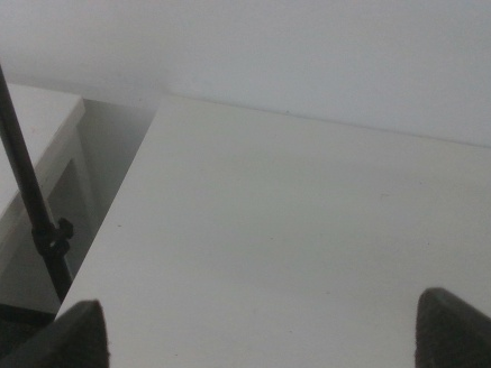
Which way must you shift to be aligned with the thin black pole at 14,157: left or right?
Left
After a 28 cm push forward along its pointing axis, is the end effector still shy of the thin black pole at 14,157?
Yes
